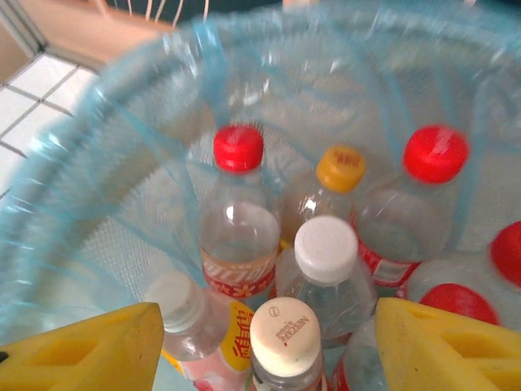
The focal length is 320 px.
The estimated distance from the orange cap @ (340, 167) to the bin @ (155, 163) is 0.12 m.
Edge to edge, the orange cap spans 0.03 m.
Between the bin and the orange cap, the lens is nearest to the bin.
